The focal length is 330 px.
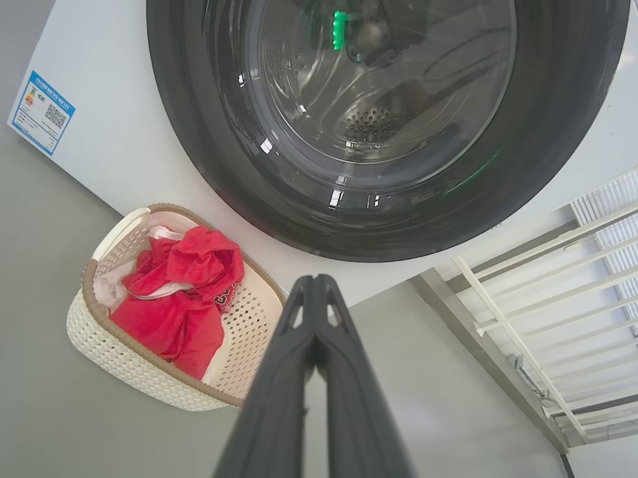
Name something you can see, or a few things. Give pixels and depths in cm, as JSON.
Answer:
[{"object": "basket", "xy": [107, 346], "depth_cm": 36.8}, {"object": "white slatted rail", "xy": [606, 265], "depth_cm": 152.1}]

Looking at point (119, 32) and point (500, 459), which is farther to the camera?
point (500, 459)

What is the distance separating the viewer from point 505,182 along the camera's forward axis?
15.73 inches

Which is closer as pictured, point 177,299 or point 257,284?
point 177,299

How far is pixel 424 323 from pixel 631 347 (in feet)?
4.360

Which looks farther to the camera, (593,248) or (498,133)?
(593,248)

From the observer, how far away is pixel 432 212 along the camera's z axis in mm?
437

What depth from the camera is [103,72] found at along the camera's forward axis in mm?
417

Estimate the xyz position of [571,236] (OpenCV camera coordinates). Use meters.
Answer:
(1.173, -0.011, 1.473)

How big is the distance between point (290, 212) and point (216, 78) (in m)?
0.189

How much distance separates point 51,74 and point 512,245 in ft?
5.867

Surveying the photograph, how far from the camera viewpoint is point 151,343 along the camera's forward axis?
16.80 inches

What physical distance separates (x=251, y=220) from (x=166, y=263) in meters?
0.142

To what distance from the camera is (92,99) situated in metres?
0.439

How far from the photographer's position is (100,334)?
0.358 meters

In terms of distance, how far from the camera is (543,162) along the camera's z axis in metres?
0.377

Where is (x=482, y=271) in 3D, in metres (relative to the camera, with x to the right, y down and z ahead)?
(0.859, 0.174, 1.675)

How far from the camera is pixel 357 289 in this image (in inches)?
23.20
